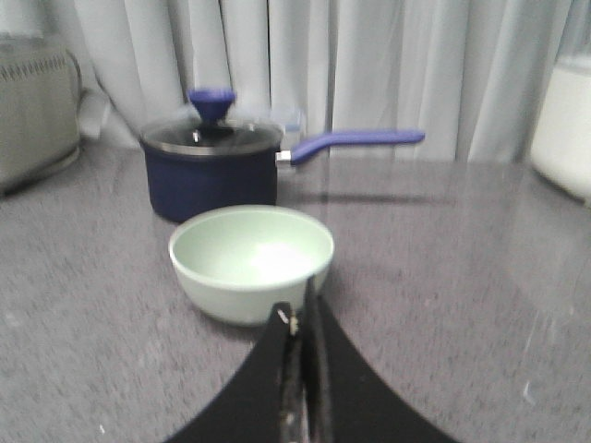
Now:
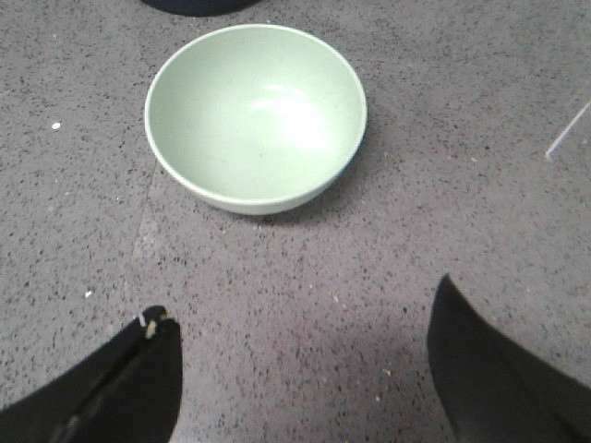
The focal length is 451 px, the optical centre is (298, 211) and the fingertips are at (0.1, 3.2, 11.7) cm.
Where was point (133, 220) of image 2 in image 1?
[142, 342]
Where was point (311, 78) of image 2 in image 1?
[293, 242]
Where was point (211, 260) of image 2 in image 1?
[207, 369]
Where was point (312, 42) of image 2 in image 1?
[293, 219]
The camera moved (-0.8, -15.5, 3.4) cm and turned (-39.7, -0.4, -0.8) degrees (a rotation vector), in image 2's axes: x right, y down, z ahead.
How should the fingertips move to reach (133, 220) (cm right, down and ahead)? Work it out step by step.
Match in image 1: (142, 342)
Lens distortion: small
With the camera's turn undone = (142, 342) rotated by (39.7, 0.4, 0.8) degrees = (139, 13)
Disparity in y = 13 - 220 = -207 px
Pixels from centre = 13 - 211 = -198 px
Depth = (focal length × move down - pixels from centre × move ahead) / disparity = (451 × (-15.5) - (-198) × 3.4) / (-207) = (-6990.5 - (-673.2)) / (-207) = -6317.3 / (-207) = 30.5 cm
Right of the camera = (x - centre x) × depth / focal length = (133 - 298) × 30.5 / 451 = -11.2 cm
Down from the camera = (y - centre y) × depth / focal length = (220 - 211) × 30.5 / 451 = 0.6 cm
Offset = (right, down, depth) - fingertips = (-11.2, 0.6, 30.5) - (0.1, 3.2, 11.7) = (-11.3, -2.6, 18.8) cm
Between the fingers? no
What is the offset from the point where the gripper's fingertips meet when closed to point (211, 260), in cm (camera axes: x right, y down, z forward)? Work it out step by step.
Match in image 1: (207, 369)
Lens distortion: small
With the camera's turn undone = (207, 369) rotated by (39.7, 0.4, 0.8) degrees = (210, 42)
Disparity in y = 42 - 260 = -218 px
Pixels from centre = 42 - 211 = -169 px
Depth = (focal length × move down - pixels from centre × move ahead) / disparity = (451 × (-15.5) - (-169) × 3.4) / (-218) = (-6990.5 - (-574.6)) / (-218) = -6415.9 / (-218) = 29.4 cm
Right of the camera = (x - centre x) × depth / focal length = (211 - 298) × 29.4 / 451 = -5.7 cm
Down from the camera = (y - centre y) × depth / focal length = (260 - 211) × 29.4 / 451 = 3.2 cm
Offset = (right, down, depth) - fingertips = (-5.7, 3.2, 29.4) - (0.1, 3.2, 11.7) = (-5.8, 0.0, 17.7) cm
Between the fingers? no
